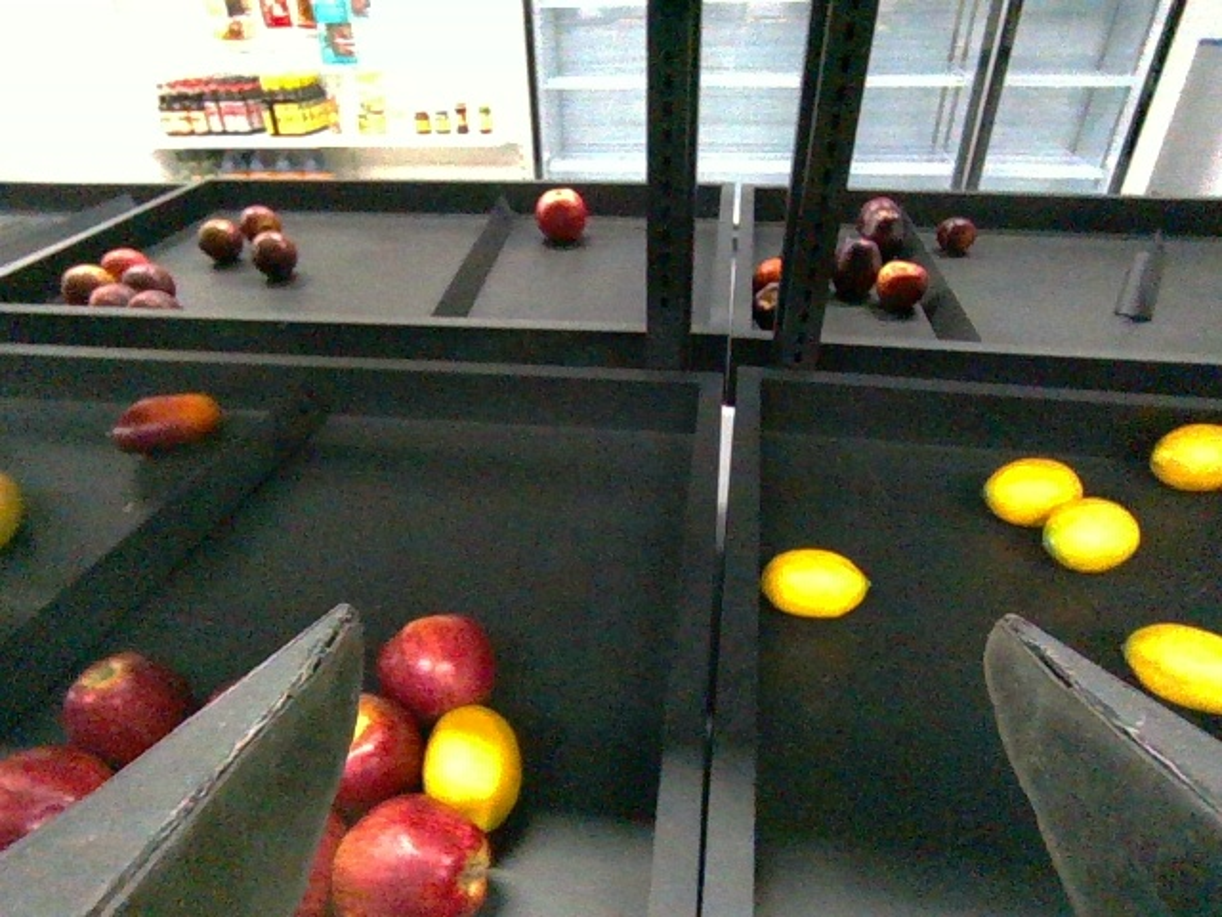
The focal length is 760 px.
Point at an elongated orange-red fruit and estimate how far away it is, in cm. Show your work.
Location: (168, 423)
Edge pixels: (164, 397), (169, 448)
Size in pixels = √((169 - 164)² + (448 - 397)²) = 51 px
Physical size ≈ 6.2 cm
Depth = focal length × physical size / size in pixels = 760 × 6.2 / 51 = 92.4 cm
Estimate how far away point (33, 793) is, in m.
0.450
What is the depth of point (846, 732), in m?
0.548
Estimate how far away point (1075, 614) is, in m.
0.651
